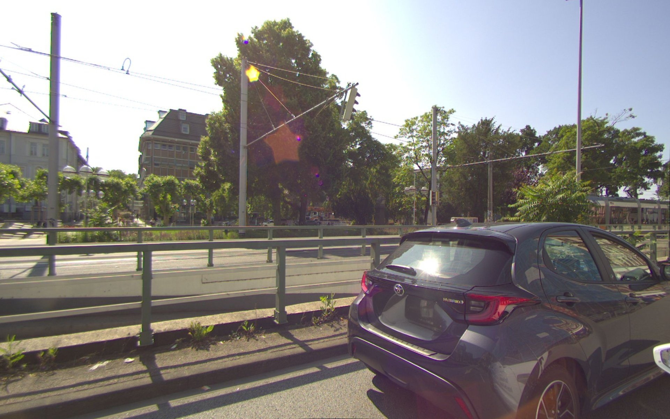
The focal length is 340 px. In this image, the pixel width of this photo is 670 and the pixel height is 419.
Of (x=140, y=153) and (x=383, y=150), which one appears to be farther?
(x=140, y=153)

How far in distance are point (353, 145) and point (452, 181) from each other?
1307cm

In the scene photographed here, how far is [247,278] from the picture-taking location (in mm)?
8434

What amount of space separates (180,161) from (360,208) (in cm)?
3933

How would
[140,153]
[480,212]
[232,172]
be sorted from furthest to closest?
[140,153] > [480,212] > [232,172]

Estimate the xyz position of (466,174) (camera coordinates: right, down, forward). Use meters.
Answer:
(13.69, -3.83, 36.44)

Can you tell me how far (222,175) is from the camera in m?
22.6

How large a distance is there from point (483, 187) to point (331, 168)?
67.7 feet

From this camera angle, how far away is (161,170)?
65.3m

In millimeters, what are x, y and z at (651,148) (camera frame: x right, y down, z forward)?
(44178, -8601, 48305)

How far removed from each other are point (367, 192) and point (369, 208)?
12.9 feet

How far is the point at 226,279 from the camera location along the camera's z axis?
8.18m

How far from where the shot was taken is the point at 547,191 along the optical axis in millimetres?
8719

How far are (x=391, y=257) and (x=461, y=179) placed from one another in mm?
34797

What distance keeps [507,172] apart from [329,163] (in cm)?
2205

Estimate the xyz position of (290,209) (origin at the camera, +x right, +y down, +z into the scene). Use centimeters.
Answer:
(-683, -36, 4968)

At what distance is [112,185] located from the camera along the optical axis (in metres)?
43.5

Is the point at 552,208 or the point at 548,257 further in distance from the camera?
the point at 552,208

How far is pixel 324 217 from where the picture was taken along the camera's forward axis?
7740 cm

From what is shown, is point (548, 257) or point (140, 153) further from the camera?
point (140, 153)

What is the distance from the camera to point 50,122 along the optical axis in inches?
600

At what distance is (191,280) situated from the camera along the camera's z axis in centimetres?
780

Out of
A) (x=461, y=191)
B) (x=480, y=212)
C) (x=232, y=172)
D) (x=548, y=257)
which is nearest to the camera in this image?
(x=548, y=257)
